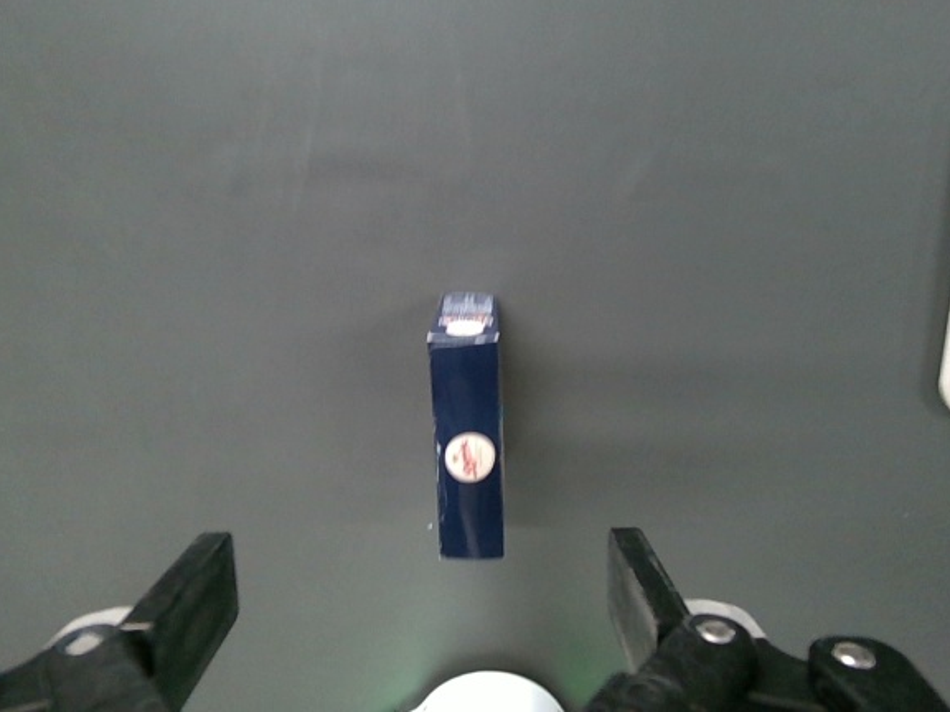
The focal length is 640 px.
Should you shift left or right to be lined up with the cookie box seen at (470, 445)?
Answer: right
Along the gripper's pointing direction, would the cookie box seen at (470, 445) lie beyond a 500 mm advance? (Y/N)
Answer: N
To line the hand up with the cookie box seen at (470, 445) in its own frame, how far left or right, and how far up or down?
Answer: right 18 mm and down 63 mm
